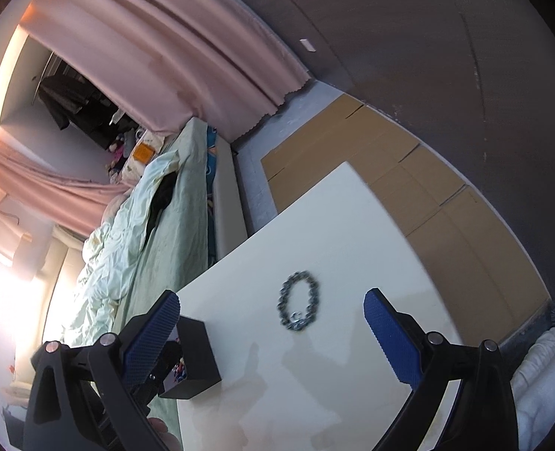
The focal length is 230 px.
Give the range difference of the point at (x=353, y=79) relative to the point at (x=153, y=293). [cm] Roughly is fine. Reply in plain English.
Along the optical axis, the point at (x=353, y=79) is offset behind the point at (x=153, y=293) by 33 centimetres.
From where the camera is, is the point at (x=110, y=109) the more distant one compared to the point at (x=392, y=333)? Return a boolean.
True
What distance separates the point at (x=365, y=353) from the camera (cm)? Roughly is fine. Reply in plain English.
Relative to the camera, the point at (x=365, y=353) sits at a depth of 18 centimetres.
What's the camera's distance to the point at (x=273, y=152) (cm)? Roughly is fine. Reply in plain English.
The camera sees the point at (x=273, y=152) at a depth of 138 centimetres.
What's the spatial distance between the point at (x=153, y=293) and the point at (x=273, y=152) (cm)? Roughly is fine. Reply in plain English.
The direct distance between the point at (x=153, y=293) and the point at (x=273, y=152) works out to 110 centimetres.
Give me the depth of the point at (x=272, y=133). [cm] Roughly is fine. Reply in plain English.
The distance from the camera to the point at (x=272, y=133) is 151 centimetres.
